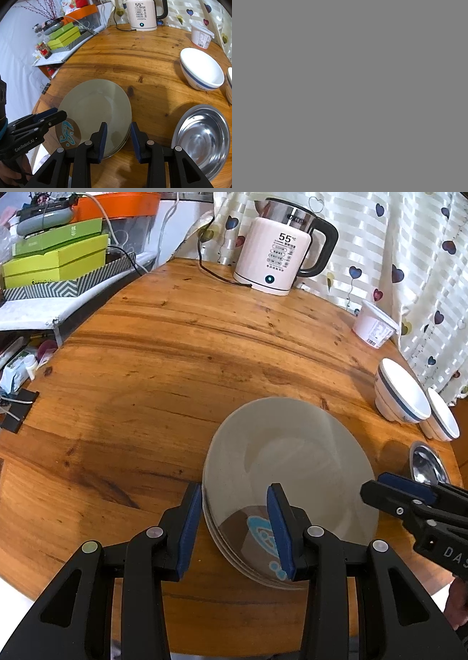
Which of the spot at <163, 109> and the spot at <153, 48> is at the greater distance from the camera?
The spot at <153, 48>.
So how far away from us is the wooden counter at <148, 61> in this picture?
23.5 cm.
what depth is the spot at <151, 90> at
18.3 cm.
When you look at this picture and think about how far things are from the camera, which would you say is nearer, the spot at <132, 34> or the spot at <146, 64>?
The spot at <146, 64>.
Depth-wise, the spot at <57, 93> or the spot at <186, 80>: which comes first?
The spot at <186, 80>.
